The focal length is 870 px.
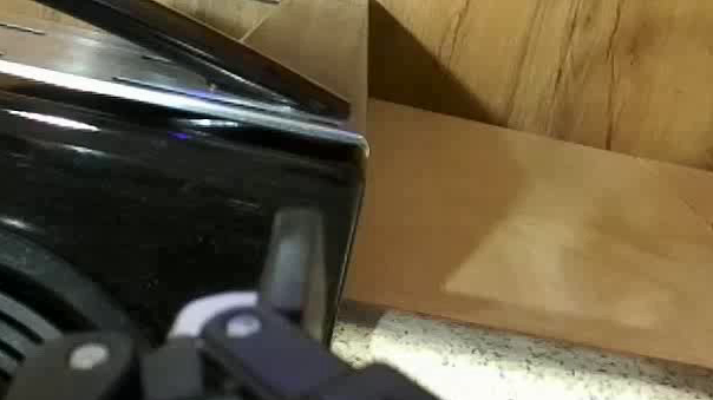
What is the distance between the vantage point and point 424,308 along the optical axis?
0.476 metres

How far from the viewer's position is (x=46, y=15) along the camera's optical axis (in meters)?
0.429

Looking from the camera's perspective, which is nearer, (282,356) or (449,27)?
(282,356)

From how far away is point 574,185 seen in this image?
3.044 ft

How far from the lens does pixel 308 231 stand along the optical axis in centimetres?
14.8

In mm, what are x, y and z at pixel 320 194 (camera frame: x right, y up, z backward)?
(-15, 3, -366)

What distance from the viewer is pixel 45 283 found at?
0.379 m

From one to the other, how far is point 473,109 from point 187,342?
1.080 metres

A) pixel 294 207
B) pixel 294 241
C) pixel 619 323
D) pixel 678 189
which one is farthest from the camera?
pixel 678 189

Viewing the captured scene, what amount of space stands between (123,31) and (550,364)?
27.6 centimetres

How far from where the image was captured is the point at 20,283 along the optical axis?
0.379 meters

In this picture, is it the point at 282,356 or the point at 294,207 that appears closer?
the point at 282,356

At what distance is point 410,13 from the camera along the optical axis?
1.140 meters

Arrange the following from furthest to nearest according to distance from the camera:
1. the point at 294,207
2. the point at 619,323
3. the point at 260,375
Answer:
1. the point at 619,323
2. the point at 294,207
3. the point at 260,375

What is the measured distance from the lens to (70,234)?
37.6cm

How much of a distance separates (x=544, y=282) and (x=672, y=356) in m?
0.121

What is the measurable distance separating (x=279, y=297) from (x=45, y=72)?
0.929 feet

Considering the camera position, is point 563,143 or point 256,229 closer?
point 256,229

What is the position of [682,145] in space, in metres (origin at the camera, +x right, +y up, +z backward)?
(0.455, 0.076, -1.184)

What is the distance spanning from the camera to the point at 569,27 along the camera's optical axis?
1.143 meters

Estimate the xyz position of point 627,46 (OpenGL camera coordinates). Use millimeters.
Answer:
(367, 208, -1148)

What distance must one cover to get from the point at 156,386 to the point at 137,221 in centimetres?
26.8

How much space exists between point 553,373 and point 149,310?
0.211 m
